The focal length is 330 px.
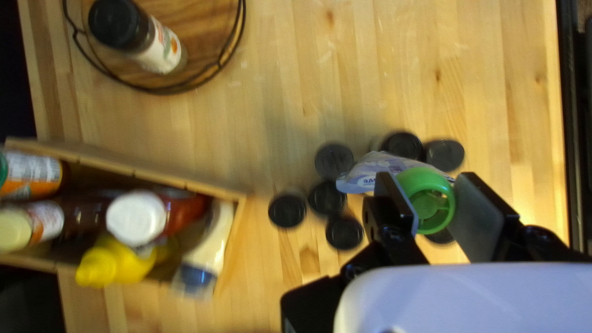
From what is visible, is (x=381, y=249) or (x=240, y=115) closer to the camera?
(x=381, y=249)

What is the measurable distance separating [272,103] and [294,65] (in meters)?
0.062

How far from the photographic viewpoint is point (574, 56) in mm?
437

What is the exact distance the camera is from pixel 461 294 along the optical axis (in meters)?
0.073

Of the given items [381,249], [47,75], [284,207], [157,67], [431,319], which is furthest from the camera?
[47,75]

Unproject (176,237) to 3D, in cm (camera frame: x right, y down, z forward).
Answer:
(-17.2, 9.4, 47.5)

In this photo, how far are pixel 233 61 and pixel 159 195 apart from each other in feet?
0.737

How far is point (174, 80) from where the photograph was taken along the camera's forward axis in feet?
1.501

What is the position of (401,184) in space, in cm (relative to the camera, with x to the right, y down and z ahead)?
(5.3, 0.5, 16.1)

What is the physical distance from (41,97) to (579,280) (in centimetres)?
62.7

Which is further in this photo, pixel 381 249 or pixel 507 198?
pixel 507 198

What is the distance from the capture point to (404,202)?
0.128 meters

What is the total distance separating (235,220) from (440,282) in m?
0.356

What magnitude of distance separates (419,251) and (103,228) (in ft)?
1.210

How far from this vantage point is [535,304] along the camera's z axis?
0.232ft

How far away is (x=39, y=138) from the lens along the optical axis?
49.5cm

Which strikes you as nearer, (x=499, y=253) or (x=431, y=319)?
(x=431, y=319)

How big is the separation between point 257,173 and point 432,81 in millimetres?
280

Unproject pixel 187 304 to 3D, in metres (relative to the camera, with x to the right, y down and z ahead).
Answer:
(-0.163, 0.201, 0.497)

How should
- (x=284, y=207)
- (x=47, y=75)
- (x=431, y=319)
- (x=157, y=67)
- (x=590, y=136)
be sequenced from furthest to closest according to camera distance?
(x=47, y=75)
(x=590, y=136)
(x=157, y=67)
(x=284, y=207)
(x=431, y=319)

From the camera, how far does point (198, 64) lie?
17.63 inches

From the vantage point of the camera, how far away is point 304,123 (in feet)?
1.538

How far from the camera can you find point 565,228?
1.491ft
